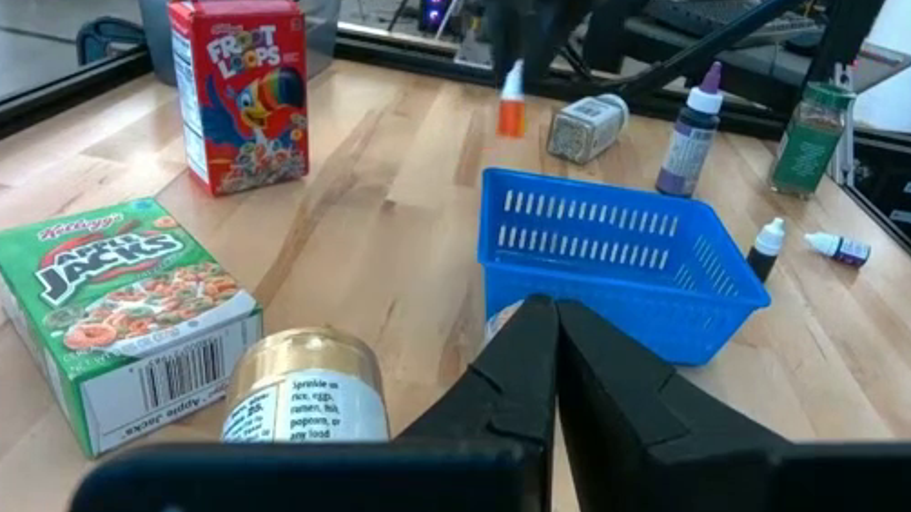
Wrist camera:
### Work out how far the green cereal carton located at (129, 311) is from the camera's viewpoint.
26 centimeters

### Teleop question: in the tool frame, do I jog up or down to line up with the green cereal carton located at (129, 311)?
Down

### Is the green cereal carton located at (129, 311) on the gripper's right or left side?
Left

